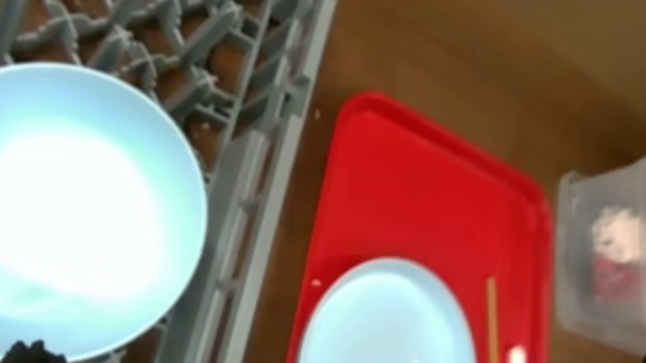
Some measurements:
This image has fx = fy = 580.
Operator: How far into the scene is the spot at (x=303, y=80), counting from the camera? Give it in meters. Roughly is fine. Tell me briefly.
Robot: 0.37 m, roughly.
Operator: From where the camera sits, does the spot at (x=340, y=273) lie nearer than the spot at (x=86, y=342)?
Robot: no
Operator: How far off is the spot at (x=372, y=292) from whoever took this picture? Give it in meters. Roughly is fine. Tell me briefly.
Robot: I'd estimate 0.48 m.
